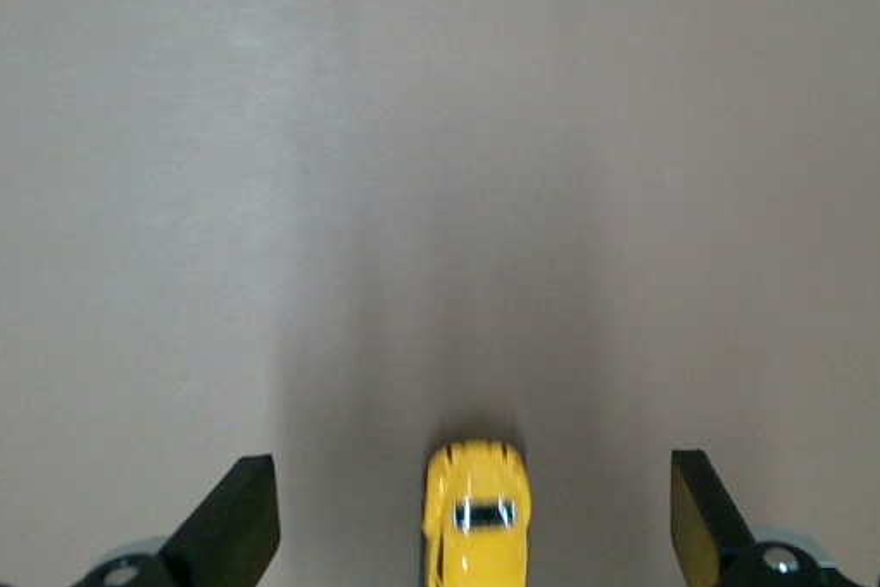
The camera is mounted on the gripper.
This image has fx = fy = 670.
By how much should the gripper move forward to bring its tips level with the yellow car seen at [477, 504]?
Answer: About 103 millimetres.
